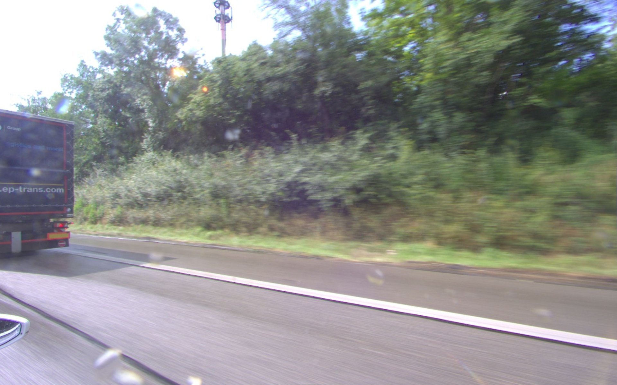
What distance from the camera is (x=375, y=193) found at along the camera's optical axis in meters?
11.9

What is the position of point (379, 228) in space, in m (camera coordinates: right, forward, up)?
(2.48, 11.08, -1.02)

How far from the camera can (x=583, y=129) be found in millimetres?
11311

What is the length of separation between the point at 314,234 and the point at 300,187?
102 inches

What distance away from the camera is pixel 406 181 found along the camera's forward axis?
11.3 metres

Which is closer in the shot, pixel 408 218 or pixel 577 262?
pixel 577 262

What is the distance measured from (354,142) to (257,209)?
19.3 feet

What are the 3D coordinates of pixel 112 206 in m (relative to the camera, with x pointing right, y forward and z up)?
(-13.77, 22.11, -0.52)

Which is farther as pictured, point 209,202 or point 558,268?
point 209,202

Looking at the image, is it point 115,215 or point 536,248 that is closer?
point 536,248

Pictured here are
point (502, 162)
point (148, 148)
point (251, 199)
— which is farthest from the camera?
point (148, 148)

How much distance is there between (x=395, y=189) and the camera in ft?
39.5

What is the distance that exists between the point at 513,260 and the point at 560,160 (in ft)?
16.1

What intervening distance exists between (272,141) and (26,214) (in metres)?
12.8

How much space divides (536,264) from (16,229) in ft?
45.7

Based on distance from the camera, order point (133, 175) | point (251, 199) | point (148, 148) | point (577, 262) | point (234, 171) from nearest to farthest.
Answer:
point (577, 262)
point (251, 199)
point (234, 171)
point (133, 175)
point (148, 148)

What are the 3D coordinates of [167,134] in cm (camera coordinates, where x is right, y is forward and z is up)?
(-1239, 2768, 541)

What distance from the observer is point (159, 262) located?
8.13m

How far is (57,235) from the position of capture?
9.34m

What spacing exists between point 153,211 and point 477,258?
16.6 metres

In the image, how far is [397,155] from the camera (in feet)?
38.2

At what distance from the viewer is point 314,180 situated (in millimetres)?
12221

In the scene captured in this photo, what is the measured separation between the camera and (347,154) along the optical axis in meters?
15.4
